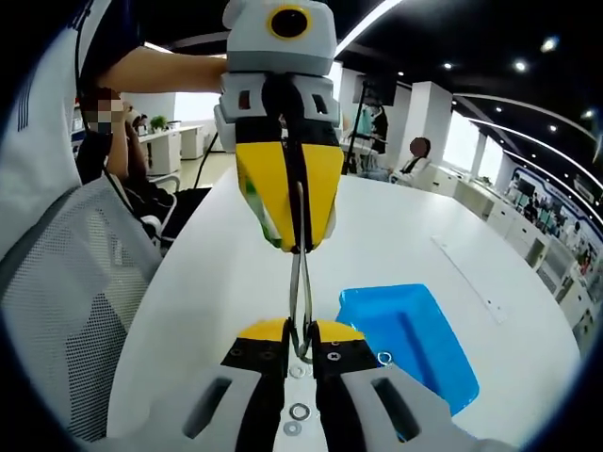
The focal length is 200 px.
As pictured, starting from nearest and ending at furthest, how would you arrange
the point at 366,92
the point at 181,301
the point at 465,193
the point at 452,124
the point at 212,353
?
1. the point at 212,353
2. the point at 181,301
3. the point at 366,92
4. the point at 465,193
5. the point at 452,124

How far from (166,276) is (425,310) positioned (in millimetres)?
354

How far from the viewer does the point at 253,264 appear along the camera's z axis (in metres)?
0.290

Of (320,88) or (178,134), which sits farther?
(178,134)

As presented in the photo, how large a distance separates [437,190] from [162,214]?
3.774 meters

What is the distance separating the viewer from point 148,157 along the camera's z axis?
8.052 ft

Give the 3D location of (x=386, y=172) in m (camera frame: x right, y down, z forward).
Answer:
(0.958, -0.663, 2.099)

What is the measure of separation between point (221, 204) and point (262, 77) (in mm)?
370

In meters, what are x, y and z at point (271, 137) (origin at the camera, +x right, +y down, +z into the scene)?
(-0.016, -0.045, 0.089)

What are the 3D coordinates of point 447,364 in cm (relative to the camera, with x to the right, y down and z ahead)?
(16.0, 15.1, 13.9)

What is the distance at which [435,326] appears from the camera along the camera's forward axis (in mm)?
178

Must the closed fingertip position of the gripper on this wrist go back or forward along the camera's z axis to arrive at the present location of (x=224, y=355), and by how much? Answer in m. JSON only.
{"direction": "forward", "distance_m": 0.037}

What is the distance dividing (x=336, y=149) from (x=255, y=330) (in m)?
0.099

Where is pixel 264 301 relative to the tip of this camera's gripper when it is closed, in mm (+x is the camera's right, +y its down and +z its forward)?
(-54, 28, 109)

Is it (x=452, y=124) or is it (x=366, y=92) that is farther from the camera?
(x=452, y=124)

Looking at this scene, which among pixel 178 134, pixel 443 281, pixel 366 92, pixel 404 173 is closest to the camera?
pixel 443 281

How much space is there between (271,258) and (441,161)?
473.4cm

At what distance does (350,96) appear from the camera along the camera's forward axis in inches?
136.64

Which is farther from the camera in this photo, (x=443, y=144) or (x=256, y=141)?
(x=443, y=144)

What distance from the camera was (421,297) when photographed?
0.214 m

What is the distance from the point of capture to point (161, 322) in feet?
0.559

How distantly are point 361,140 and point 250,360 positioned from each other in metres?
2.450

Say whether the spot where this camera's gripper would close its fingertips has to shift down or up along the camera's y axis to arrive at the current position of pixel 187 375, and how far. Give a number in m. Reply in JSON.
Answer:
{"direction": "down", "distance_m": 0.080}

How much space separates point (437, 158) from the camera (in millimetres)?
3455

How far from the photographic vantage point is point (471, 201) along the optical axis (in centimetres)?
217.0

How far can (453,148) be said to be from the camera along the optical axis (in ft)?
11.446

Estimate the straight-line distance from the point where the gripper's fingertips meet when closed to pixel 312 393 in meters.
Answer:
0.095
